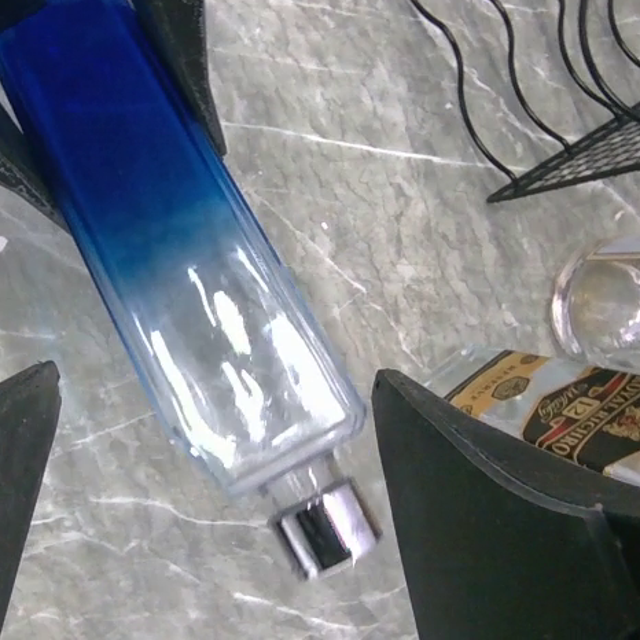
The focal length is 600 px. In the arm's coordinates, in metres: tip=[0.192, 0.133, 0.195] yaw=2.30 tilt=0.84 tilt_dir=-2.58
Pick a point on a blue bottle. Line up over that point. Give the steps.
Blue bottle: at (260, 407)
Where the gripper would land: (191, 356)
Error right in the picture ≈ 0.021 m
Error up in the picture ≈ -0.016 m
Picture right, in the arm's axes = (cos(yaw), sin(yaw)) = (cos(2.30), sin(2.30)) = (-0.666, 0.746)
Picture up, in the arm's axes = (-sin(yaw), cos(yaw)) = (-0.746, -0.666)
Move = error right × picture right + error up × picture up = 0.021 × (-0.666, 0.746) + (-0.016) × (-0.746, -0.666) = (-0.002, 0.026) m
New position = tip + move = (0.192, 0.133) + (-0.002, 0.026) = (0.190, 0.159) m
Distance to move = √((-0.002)² + 0.026²) = 0.026 m
Lined up to begin with (within 0.02 m)? 0.026 ≥ 0.02, so no
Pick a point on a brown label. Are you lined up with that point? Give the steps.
Brown label: at (607, 416)
Where the gripper would land: (191, 356)
Error right in the picture ≈ 0.166 m
Error up in the picture ≈ -0.029 m
Picture right, in the arm's axes = (cos(yaw), sin(yaw)) = (cos(2.30), sin(2.30)) = (-0.666, 0.746)
Picture up, in the arm's axes = (-sin(yaw), cos(yaw)) = (-0.746, -0.666)
Move = error right × picture right + error up × picture up = 0.166 × (-0.666, 0.746) + (-0.029) × (-0.746, -0.666) = (-0.089, 0.143) m
New position = tip + move = (0.192, 0.133) + (-0.089, 0.143) = (0.103, 0.276) m
Distance to move = √((-0.089)² + 0.143²) = 0.168 m
Lined up (within 0.02 m)? 0.168 ≥ 0.02, so no
